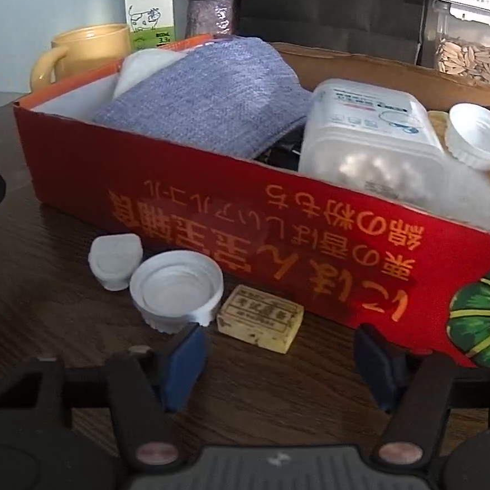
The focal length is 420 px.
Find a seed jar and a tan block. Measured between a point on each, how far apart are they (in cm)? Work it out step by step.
Seed jar: pixel (470, 54), depth ≈ 44.4 cm
Tan block: pixel (260, 318), depth ≈ 16.9 cm
Difference in the image plane ≈ 35.4 cm
Depth difference = 44.4 − 16.9 = 27.5 cm
Straight-line distance = √(difference in the image plane² + depth difference²) = √(35.4² + 27.5²) = 44.8 cm
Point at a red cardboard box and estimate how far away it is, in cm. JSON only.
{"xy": [336, 255], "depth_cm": 15.7}
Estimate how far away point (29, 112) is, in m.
0.198
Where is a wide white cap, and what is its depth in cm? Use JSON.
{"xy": [175, 289], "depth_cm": 17.7}
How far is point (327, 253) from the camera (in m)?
0.159
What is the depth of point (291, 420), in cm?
14.4
